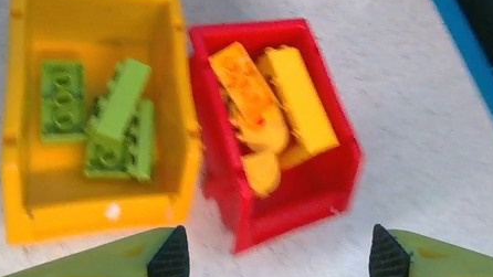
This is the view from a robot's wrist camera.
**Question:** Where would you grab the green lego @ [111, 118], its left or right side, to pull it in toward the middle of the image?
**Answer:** right

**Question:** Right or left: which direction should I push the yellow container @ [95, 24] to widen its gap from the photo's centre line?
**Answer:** left

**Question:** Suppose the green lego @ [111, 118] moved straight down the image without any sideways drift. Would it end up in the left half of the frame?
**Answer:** yes

